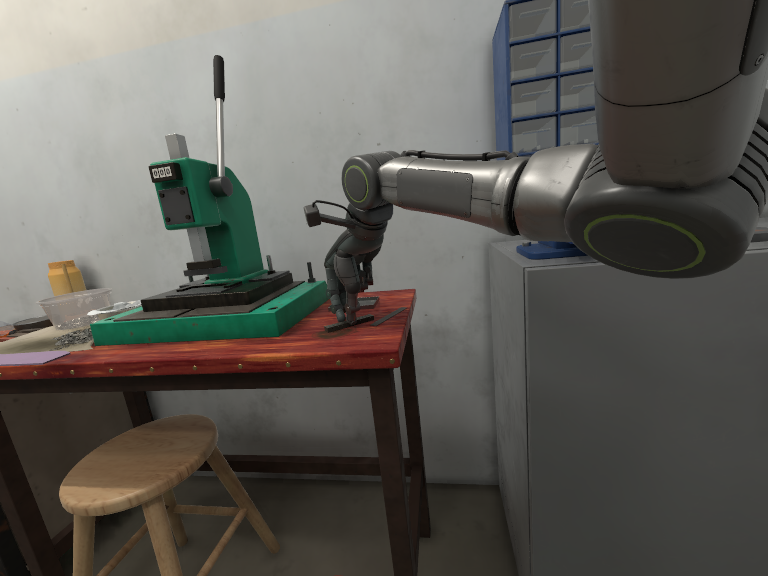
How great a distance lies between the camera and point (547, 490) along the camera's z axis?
0.615m

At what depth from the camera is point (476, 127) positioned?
0.876 meters

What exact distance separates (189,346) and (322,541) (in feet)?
2.508

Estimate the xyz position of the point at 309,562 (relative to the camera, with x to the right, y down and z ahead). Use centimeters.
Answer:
(-20.6, 75.7, 92.4)

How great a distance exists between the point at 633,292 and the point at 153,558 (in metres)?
1.406

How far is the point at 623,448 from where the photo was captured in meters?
0.574

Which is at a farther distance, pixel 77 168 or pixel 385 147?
pixel 77 168

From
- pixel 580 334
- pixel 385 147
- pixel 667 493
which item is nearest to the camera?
pixel 580 334

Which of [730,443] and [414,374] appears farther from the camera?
[414,374]

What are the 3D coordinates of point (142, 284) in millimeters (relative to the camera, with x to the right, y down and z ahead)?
(-827, -12, 1147)

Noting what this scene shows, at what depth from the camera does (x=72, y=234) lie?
1.146 meters

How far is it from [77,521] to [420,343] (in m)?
0.877

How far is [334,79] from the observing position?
90.4cm

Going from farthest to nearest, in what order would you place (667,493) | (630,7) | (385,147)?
(385,147) → (667,493) → (630,7)

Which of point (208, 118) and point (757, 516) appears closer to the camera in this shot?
point (757, 516)

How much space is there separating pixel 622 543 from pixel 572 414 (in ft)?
0.919

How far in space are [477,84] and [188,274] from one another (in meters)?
0.825

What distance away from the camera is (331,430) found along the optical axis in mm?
1162

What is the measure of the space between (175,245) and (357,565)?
1.091 m

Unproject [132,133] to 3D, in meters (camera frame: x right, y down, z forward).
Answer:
(-0.772, -0.474, 1.029)

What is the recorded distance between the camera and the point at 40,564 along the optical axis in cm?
75.7

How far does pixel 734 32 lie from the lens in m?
0.125

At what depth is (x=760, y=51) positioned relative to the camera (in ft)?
0.435
